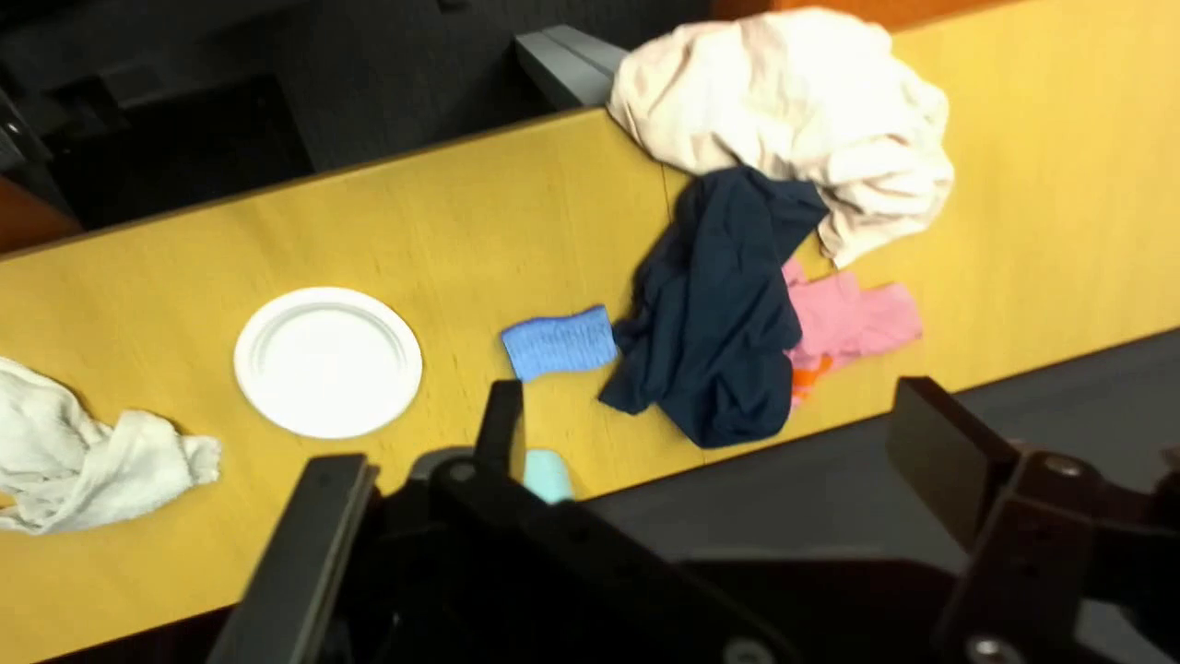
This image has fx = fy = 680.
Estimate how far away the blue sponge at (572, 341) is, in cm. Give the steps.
Actual span ≈ 10.5 cm
Opposite edges: (509, 355), (611, 334)
Span in pixels = √((611 - 509)² + (355 - 334)²) = 104 px
Distance = focal length × actual span / span in pixels = 680 × 10.5 / 104 = 68.7 cm
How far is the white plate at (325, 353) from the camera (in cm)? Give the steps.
Actual span ≈ 17.3 cm
Opposite edges: (235, 363), (421, 363)
Span in pixels = 421 - 235 = 186 px
Distance = focal length × actual span / span in pixels = 680 × 17.3 / 186 = 63.2 cm
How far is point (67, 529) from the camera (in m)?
0.66
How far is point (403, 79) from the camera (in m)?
1.29
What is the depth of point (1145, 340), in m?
0.86
